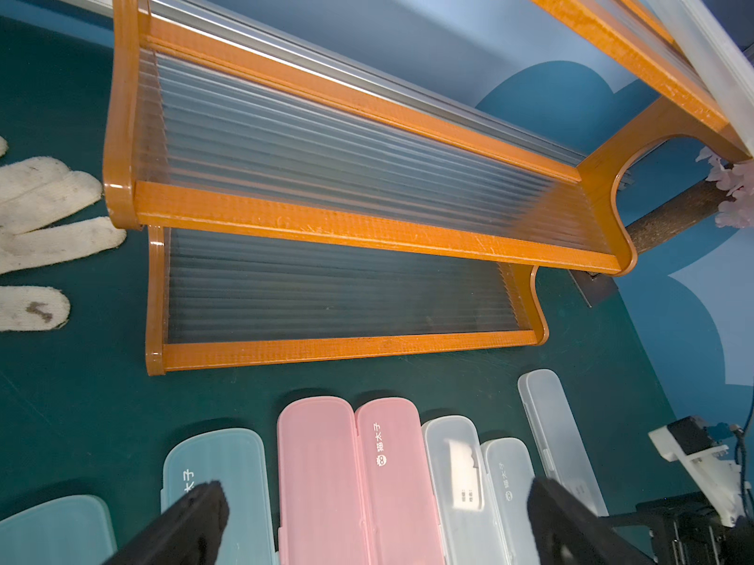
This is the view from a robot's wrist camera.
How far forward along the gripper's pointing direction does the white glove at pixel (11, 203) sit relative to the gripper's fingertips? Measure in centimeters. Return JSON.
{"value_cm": 20.4}
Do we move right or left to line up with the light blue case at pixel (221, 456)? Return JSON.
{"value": "left"}
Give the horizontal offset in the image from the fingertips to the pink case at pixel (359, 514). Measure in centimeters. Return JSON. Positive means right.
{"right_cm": -1.6}
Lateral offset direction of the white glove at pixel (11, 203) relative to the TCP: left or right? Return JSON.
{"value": "left"}
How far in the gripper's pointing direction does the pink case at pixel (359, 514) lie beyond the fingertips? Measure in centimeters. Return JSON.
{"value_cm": 11.3}
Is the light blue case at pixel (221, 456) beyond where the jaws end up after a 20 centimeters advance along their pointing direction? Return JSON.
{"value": false}
